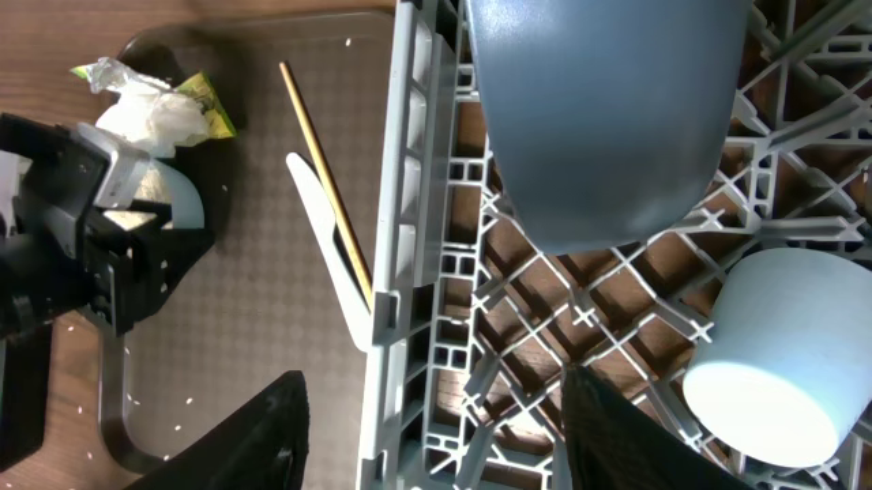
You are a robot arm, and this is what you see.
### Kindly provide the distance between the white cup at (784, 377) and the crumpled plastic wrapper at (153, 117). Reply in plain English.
Close to 459 mm.

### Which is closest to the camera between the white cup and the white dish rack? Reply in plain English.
Should be the white cup.

